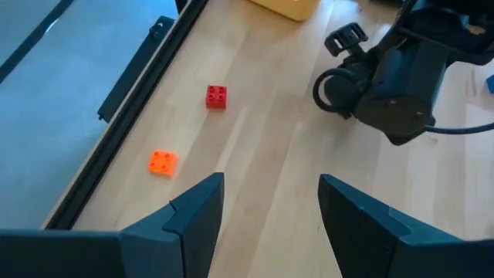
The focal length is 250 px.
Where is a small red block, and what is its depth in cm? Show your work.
Position in the image: (216, 96)
Endpoints: (216, 85), (216, 109)
Apparent size = 109 - 85 = 24 px
Physical size ≈ 4.0 cm
Depth = focal length × physical size / apparent size = 250 × 4.0 / 24 = 41.7 cm
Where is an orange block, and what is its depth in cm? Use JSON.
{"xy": [161, 161], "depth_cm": 35.9}
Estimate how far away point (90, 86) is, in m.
1.401
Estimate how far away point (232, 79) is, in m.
0.442
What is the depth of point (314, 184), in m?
0.380
